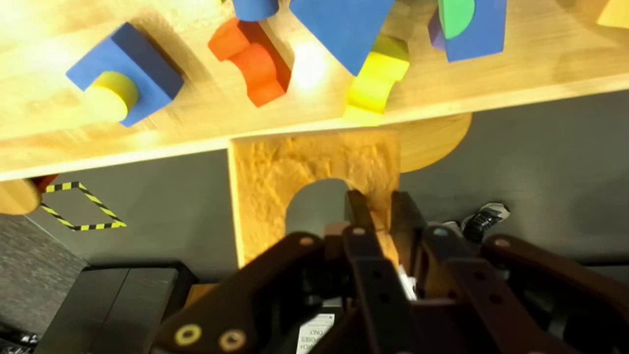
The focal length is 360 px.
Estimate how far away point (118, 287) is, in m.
2.70
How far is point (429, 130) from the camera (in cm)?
79.1
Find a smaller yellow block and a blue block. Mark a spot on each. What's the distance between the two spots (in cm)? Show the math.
Smaller yellow block: at (112, 95), depth ≈ 33.7 cm
Blue block: at (123, 54), depth ≈ 32.9 cm
Gap in the image plane ≈ 3.8 cm
Depth gap = 33.7 - 32.9 = 0.8 cm
Total distance = sqrt(gap in the image plane^2 + depth gap^2) = sqrt(3.8^2 + 0.8^2) = 3.9 cm
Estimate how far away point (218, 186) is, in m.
2.03
